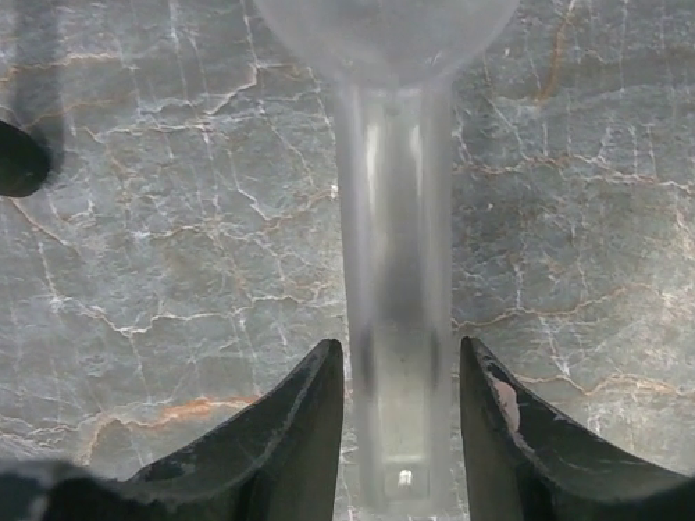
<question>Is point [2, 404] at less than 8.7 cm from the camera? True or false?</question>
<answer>False.</answer>
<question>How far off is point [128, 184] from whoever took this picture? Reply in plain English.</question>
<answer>I'd say 18.5 cm.</answer>
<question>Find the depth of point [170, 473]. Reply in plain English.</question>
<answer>7.6 cm from the camera.</answer>
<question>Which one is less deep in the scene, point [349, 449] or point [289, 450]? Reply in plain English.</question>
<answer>Point [289, 450] is in front.</answer>
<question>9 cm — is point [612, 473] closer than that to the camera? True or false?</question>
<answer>True.</answer>
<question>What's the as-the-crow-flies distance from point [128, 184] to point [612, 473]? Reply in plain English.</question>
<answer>About 15.9 cm, straight-line.</answer>
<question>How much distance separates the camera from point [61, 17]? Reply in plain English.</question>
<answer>Looks like 18.1 cm.</answer>
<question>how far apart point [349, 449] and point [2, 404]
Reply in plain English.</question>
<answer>The distance is about 12.2 cm.</answer>
